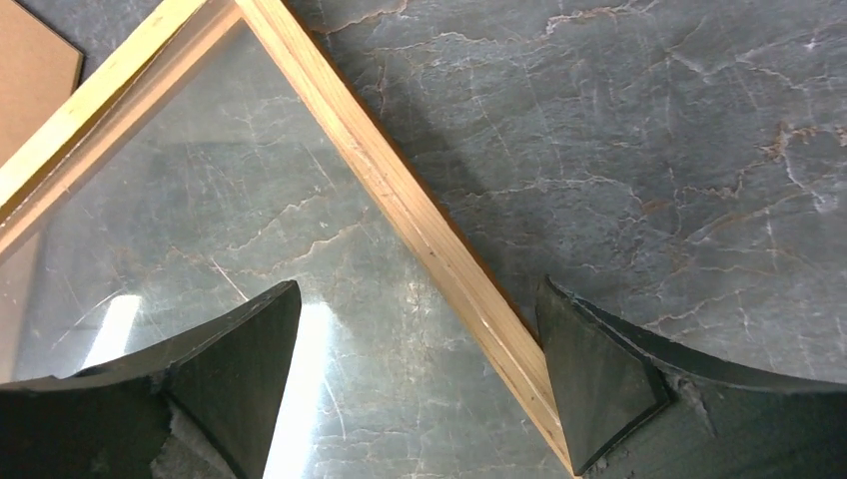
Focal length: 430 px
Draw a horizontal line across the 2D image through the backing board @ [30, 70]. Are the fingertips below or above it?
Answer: below
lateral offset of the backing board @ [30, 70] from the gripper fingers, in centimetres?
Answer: left by 23.8
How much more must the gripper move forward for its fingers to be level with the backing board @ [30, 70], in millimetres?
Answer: 166
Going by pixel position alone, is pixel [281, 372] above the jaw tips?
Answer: no
